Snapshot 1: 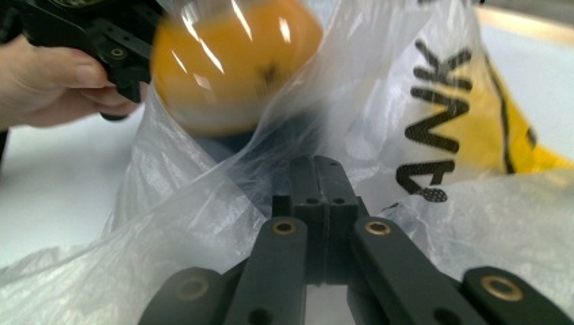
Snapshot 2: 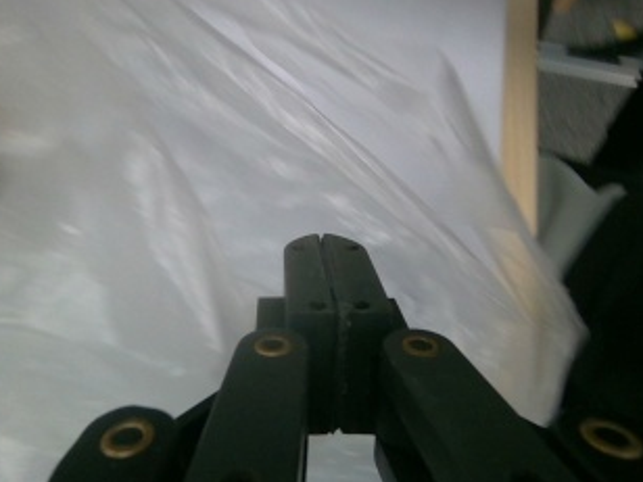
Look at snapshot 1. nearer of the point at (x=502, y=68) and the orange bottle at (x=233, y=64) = The orange bottle at (x=233, y=64).
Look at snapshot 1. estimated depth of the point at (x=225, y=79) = 2.8 inches.
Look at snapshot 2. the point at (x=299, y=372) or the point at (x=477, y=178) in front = The point at (x=299, y=372).
